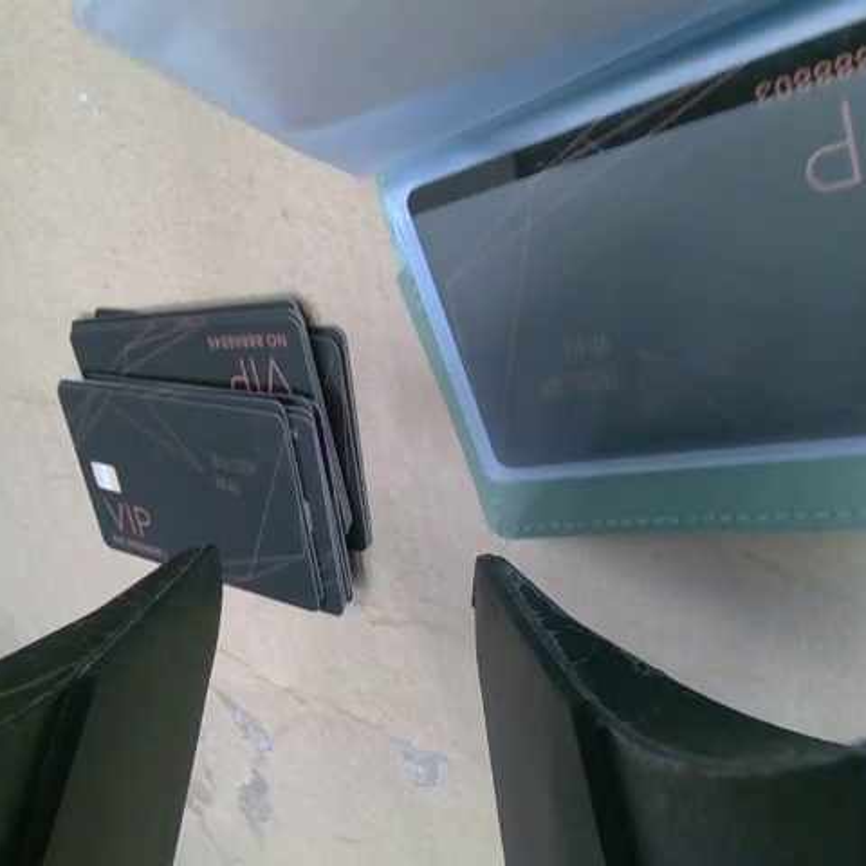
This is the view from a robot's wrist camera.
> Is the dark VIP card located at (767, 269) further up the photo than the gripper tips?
yes
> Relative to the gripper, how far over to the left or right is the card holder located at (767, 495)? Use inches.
3 inches right
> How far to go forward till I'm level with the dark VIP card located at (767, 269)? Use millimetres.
8 millimetres
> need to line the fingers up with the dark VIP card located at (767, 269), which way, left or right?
right
